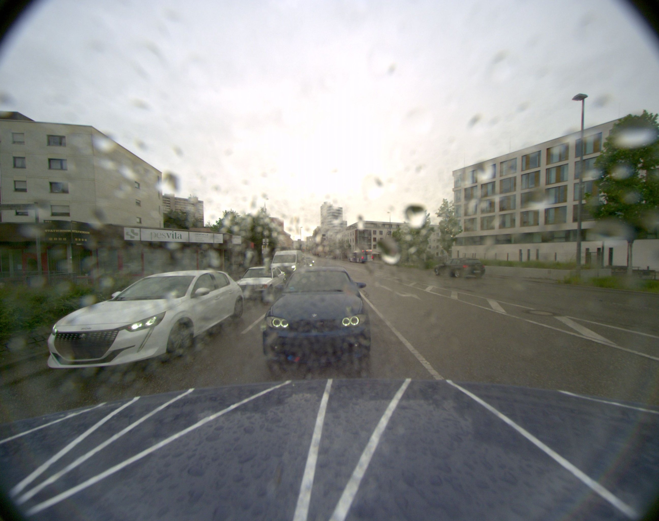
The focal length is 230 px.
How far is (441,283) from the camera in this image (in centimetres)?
1453

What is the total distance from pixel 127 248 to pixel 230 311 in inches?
597

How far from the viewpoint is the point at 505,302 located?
8.37 metres

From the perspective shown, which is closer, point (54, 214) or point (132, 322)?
point (132, 322)

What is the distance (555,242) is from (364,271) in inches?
1353

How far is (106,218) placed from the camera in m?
29.6

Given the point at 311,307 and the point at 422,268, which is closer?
the point at 311,307

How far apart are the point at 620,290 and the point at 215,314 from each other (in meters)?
15.7

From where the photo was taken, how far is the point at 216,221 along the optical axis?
139 feet

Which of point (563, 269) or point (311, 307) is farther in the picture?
point (563, 269)

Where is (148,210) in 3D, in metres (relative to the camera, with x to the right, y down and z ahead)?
(-30.41, -8.71, 38.58)

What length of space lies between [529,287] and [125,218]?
45640mm

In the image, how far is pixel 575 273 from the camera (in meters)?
12.9

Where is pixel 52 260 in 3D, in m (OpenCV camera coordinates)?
(-18.00, -0.15, 14.99)

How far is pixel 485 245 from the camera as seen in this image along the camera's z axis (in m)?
46.1

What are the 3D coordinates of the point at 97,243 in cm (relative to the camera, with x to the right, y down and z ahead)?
(-1456, -125, 1443)

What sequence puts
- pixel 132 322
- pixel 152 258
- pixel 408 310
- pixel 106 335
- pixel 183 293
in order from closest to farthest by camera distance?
pixel 106 335 < pixel 132 322 < pixel 183 293 < pixel 408 310 < pixel 152 258

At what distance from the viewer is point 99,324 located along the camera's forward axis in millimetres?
3443

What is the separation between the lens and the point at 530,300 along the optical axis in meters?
8.50

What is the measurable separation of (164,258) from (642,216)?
27.4m

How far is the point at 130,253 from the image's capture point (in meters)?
16.1

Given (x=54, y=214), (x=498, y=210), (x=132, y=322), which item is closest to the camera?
(x=132, y=322)

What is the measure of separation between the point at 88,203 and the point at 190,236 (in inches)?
844
